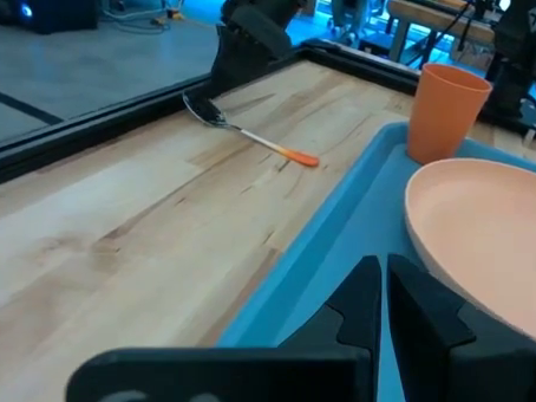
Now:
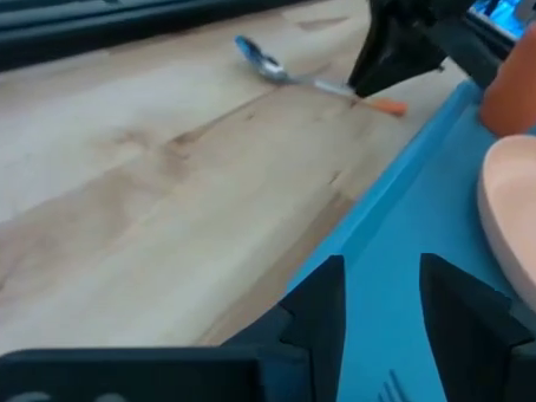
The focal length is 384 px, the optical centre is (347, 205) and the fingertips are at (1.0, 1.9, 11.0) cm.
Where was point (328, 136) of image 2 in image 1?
[259, 201]
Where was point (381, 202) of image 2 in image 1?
[310, 248]
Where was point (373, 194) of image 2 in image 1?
[303, 238]
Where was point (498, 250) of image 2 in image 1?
[433, 269]
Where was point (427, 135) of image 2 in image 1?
[353, 178]
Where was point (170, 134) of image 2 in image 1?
[101, 232]
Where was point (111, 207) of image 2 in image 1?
[40, 312]
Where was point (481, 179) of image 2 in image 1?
[404, 207]
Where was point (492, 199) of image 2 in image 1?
[415, 223]
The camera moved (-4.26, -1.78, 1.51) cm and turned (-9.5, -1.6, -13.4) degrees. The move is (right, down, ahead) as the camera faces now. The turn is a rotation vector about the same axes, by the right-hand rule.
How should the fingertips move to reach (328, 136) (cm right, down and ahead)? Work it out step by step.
Same point in image 1: (259, 201)
Lens distortion: small
Without the rotation = (259, 201) rotated by (9.5, 1.6, 13.4) degrees = (279, 118)
Shift in x = 279 - 328 = -49 px
Pixels from centre = 279 - 347 = -68 px
Depth = (focal length · move right - pixels from centre · move ahead) / shift = (384 · (-4.26) - (-68) · 1.51) / (-49) = (-1635.84 - (-102.68)) / (-49) = -1533.16 / (-49) = 31.3 cm
Right of the camera = (x - centre x) · depth / focal length = (328 - 347) · 31.3 / 384 = -1.5 cm
Down from the camera = (y - centre y) · depth / focal length = (136 - 205) · 31.3 / 384 = -5.6 cm
From the fingertips = (right, down, depth) - fingertips = (-1.5, -5.6, 31.3) - (1.0, 1.9, 11.0) = (-2.5, -7.5, 20.3) cm
If I closed now, would that point be between the fingertips? no
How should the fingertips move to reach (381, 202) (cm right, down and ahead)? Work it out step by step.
Same point in image 1: (310, 248)
Lens distortion: small
Without the rotation = (310, 248) rotated by (9.5, 1.6, 13.4) degrees = (319, 176)
Shift in x = 319 - 381 = -62 px
Pixels from centre = 319 - 347 = -28 px
Depth = (focal length · move right - pixels from centre · move ahead) / shift = (384 · (-4.26) - (-28) · 1.51) / (-62) = (-1635.84 - (-42.28)) / (-62) = -1593.56 / (-62) = 25.7 cm
Right of the camera = (x - centre x) · depth / focal length = (381 - 347) · 25.7 / 384 = 2.3 cm
Down from the camera = (y - centre y) · depth / focal length = (202 - 205) · 25.7 / 384 = -0.2 cm
From the fingertips = (right, down, depth) - fingertips = (2.3, -0.2, 25.7) - (1.0, 1.9, 11.0) = (1.3, -2.1, 14.7) cm
If I closed now, would that point be between the fingertips? no
